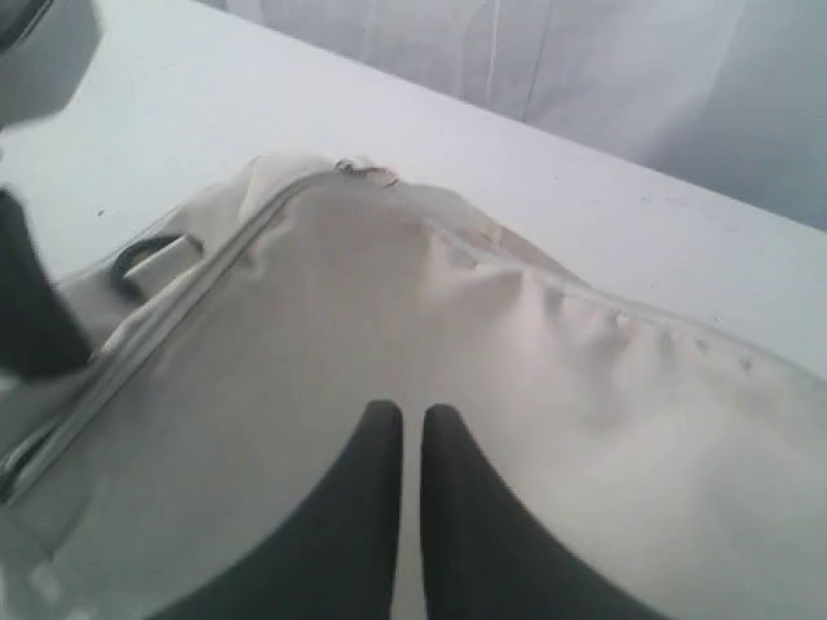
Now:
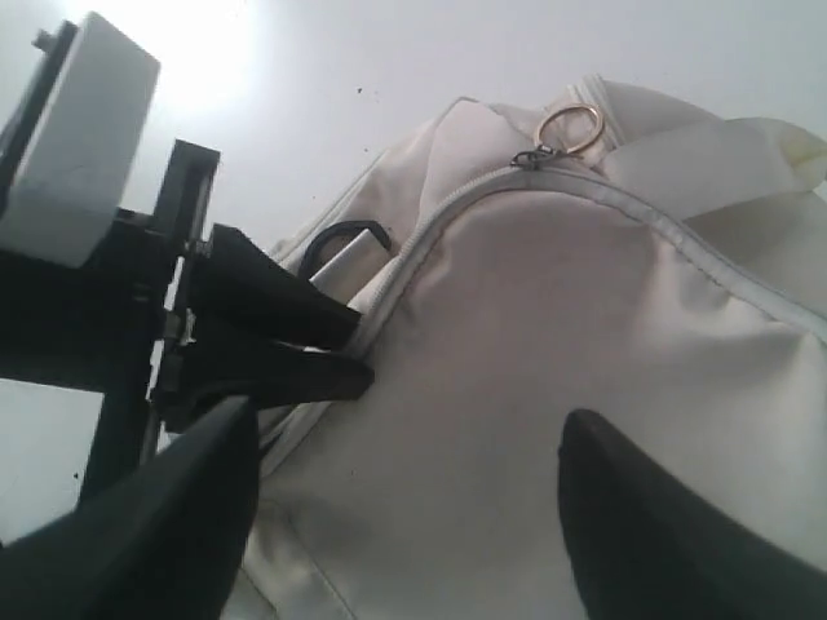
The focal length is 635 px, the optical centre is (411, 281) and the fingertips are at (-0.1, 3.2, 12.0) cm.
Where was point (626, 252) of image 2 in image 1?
[408, 243]
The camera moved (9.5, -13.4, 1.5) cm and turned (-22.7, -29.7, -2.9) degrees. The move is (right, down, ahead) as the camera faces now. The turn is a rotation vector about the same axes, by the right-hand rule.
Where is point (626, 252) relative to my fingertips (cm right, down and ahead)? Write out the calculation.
In image 1: (408, 243)
Lens distortion: small
Corrected for the turn = (408, 243) rotated by (22.7, 29.7, 2.9) degrees = (809, -57)
Disparity in y = -57 − 252 = -309 px
Pixels from centre = -57 − 281 = -338 px
Depth = (focal length × move down − pixels from centre × move ahead) / disparity = (635 × (-13.4) − (-338) × 1.5) / (-309) = (-8509 − (-507)) / (-309) = -8002 / (-309) = 25.9 cm
Right of the camera = (x − centre x) × depth / focal length = (626 − 411) × 25.9 / 635 = 8.8 cm
Down from the camera = (y − centre y) × depth / focal length = (252 − 281) × 25.9 / 635 = -1.2 cm
From the fingertips = (right, down, depth) − fingertips = (8.8, -1.2, 25.9) − (-0.1, 3.2, 12.0) = (8.9, -4.4, 13.9) cm
If I closed now, would that point be between the fingertips? no
